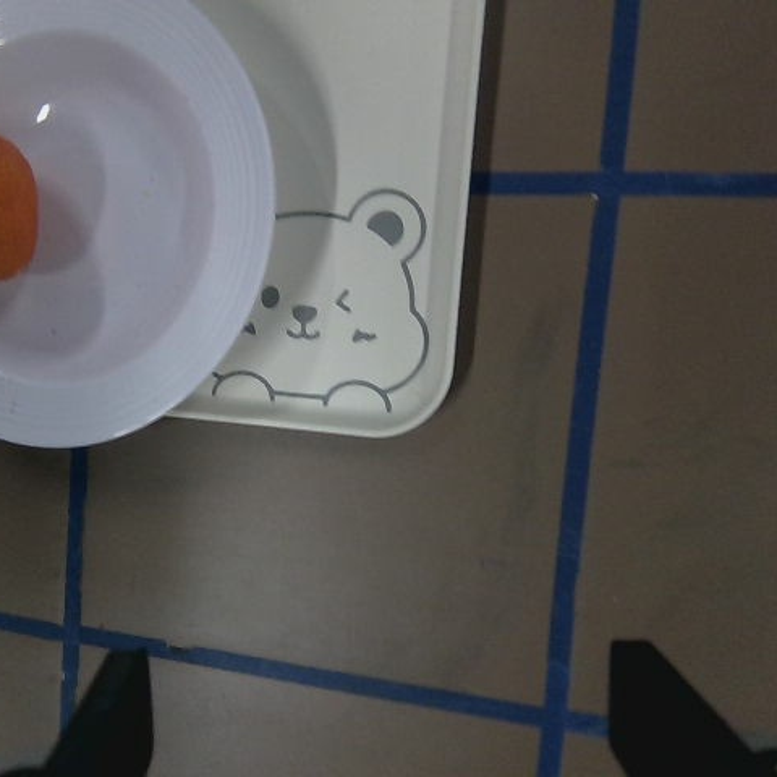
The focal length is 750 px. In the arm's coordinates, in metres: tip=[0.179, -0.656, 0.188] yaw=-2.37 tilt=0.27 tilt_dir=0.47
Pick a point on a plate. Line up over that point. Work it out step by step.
Plate: pixel (127, 101)
Going straight down, the gripper lands at: (454, 510)
Offset right in the picture ≈ -0.145 m
Offset up in the picture ≈ 0.192 m
Picture right, in the arm's axes = (cos(yaw), sin(yaw)) = (cos(-2.37), sin(-2.37)) = (-0.717, -0.697)
Picture up, in the arm's axes = (-sin(yaw), cos(yaw)) = (0.697, -0.717)
Move = offset right * picture right + offset up * picture up = -0.145 * (-0.717, -0.697) + 0.192 * (0.697, -0.717) = (0.238, -0.037) m
New position = tip + move = (0.179, -0.656) + (0.238, -0.037) = (0.417, -0.693) m
Length of the move = sqrt(0.238^2 + (-0.037)^2) = 0.241 m
Already lined up (within 0.02 m)? 0.241 >= 0.02, so no
